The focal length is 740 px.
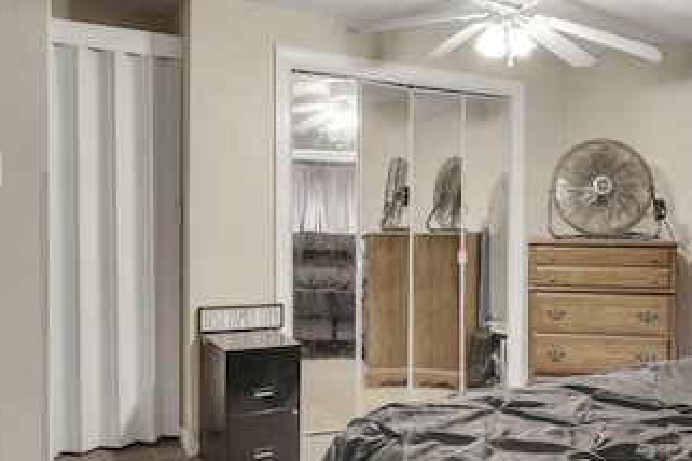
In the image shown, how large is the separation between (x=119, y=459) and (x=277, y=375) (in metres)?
0.94

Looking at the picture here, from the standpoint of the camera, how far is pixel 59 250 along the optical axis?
3.69 m

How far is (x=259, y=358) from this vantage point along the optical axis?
11.0ft

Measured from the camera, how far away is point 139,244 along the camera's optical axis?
3.87 meters

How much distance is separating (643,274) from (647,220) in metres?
0.63

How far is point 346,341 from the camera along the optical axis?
4.06 metres

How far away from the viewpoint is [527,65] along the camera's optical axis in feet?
14.9

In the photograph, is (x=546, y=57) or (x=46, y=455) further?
(x=546, y=57)

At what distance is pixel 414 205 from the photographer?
13.9 feet

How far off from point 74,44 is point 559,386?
2831 millimetres

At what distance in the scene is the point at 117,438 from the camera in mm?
3834

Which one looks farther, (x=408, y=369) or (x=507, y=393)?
(x=408, y=369)

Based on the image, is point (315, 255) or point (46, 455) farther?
point (315, 255)

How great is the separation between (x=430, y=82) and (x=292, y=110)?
0.87 meters

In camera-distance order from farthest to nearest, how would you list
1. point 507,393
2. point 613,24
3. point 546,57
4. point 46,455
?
point 546,57 → point 613,24 → point 46,455 → point 507,393

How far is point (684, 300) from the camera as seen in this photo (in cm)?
420

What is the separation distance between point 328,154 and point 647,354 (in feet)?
6.63

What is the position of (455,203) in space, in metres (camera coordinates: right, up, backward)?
(0.67, 0.16, -4.39)

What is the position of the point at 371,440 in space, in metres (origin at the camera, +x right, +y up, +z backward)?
(0.06, -0.49, -1.70)

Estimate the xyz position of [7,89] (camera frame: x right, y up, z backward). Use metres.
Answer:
(-1.10, 0.46, -2.53)

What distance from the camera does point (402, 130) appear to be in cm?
418

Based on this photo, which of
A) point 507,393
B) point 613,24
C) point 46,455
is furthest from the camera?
point 613,24

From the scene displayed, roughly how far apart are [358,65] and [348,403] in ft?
6.16
